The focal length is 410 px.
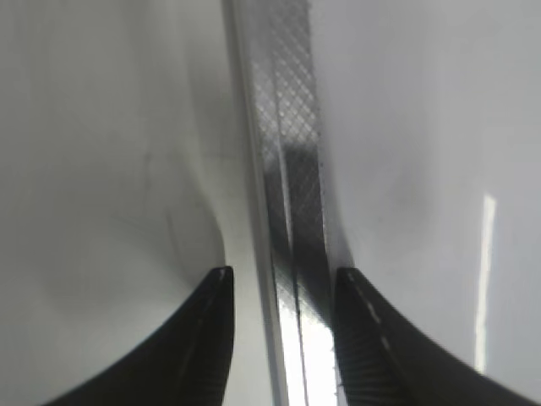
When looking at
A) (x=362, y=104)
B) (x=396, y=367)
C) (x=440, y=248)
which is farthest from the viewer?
(x=440, y=248)

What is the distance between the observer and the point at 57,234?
116mm

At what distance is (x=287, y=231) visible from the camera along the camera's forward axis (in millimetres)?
115

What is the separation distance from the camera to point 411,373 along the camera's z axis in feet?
0.23

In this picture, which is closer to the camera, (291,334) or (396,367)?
(396,367)

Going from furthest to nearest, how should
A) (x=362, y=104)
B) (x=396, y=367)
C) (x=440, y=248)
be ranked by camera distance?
(x=440, y=248)
(x=362, y=104)
(x=396, y=367)

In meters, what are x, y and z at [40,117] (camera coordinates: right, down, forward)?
(-0.059, -0.018, 0.107)

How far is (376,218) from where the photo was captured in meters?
0.13

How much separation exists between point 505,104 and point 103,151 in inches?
4.71

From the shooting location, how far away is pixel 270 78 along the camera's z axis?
0.340ft

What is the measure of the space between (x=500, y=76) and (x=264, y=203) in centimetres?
8.2

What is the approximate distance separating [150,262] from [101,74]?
54mm

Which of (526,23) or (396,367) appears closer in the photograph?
(396,367)

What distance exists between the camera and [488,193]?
0.447ft

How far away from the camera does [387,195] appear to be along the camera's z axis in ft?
0.41

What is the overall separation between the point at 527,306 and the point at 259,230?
0.10m

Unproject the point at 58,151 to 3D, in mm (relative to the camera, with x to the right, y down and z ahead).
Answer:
(-56, -10, 110)

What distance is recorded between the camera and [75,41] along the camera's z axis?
0.10m

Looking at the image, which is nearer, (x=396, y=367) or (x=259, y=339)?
(x=396, y=367)

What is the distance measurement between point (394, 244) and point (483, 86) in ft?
0.18

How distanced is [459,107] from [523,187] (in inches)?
1.48

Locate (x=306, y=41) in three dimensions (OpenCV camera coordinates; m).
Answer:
(0.009, -0.036, 0.103)

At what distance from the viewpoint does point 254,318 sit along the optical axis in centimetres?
13.3
